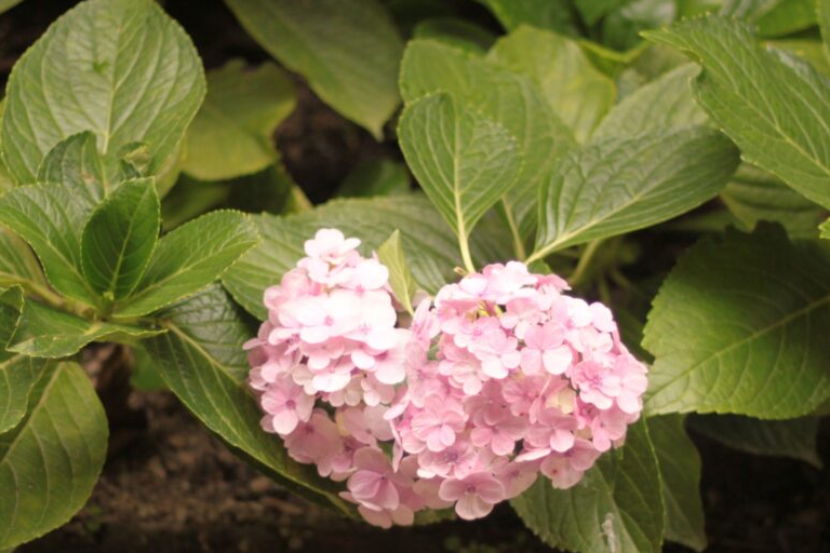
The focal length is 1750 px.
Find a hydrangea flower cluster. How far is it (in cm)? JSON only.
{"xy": [440, 382], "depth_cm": 73.9}
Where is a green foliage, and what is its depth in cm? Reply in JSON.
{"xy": [754, 327], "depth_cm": 86.1}
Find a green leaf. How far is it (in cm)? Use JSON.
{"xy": [788, 119], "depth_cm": 84.6}
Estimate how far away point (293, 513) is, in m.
0.997
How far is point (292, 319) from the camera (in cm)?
75.1
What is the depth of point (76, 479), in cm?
82.2
